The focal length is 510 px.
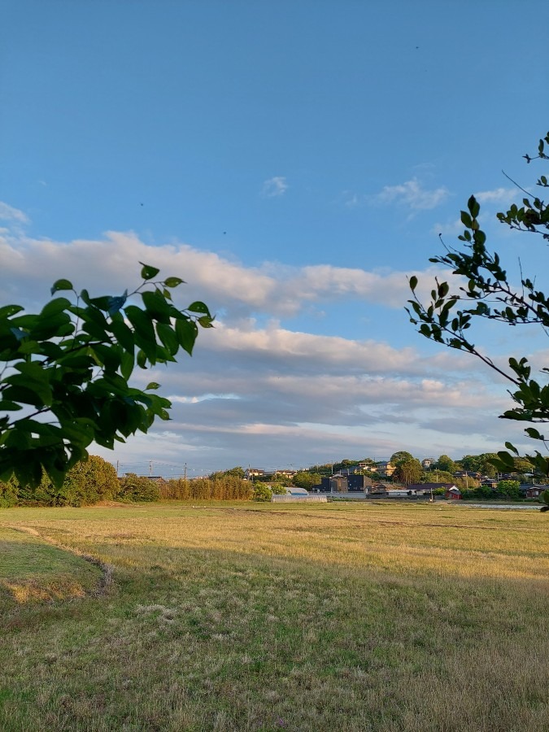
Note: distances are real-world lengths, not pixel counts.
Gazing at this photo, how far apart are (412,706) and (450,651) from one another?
10.7 ft

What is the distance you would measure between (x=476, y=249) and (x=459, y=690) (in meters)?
7.40

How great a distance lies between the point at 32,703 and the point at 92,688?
0.86 meters

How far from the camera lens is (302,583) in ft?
52.2

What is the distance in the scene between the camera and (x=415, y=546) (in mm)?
28031

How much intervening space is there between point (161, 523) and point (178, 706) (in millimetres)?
38222

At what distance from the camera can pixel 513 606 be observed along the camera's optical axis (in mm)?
13484

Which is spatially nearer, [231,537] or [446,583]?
[446,583]

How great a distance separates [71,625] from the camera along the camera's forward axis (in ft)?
35.8

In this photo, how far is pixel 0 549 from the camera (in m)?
19.1

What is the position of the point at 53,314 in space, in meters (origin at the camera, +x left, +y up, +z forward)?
(0.64, 0.15, 1.46)

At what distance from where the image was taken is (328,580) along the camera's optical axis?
16.3 metres

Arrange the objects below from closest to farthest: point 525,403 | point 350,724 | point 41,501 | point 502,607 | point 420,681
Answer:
1. point 525,403
2. point 350,724
3. point 420,681
4. point 502,607
5. point 41,501

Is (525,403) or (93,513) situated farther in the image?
(93,513)

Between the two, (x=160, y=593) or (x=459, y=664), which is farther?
(x=160, y=593)

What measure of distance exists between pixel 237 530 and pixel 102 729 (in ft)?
103

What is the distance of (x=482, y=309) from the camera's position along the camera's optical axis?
2.66 meters

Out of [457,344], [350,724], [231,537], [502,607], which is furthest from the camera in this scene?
[231,537]

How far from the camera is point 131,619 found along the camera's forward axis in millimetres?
11445

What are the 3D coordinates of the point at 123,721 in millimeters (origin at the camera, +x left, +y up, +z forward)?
(1915, -4503, 6438)

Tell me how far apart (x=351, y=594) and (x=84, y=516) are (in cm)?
4700

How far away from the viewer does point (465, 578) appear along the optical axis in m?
17.6

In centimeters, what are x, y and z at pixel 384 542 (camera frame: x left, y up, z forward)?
(-644, -1037, 2983)
